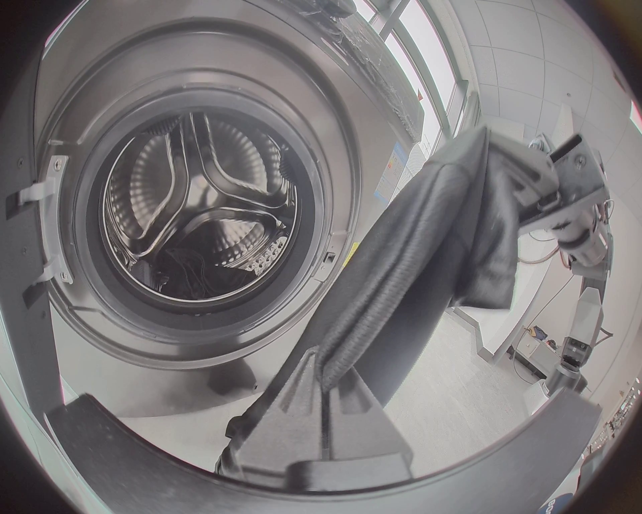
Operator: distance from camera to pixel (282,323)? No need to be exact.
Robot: The camera is 32 cm from pixel (282,323).
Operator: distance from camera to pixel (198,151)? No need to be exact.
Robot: The camera is 30 cm from pixel (198,151).
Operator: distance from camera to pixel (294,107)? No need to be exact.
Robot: The camera is 15 cm from pixel (294,107).
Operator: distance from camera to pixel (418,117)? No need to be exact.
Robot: The camera is 26 cm from pixel (418,117).
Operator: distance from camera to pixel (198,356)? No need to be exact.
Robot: The camera is 22 cm from pixel (198,356).
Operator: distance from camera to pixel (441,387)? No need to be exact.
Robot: The camera is 68 cm from pixel (441,387).
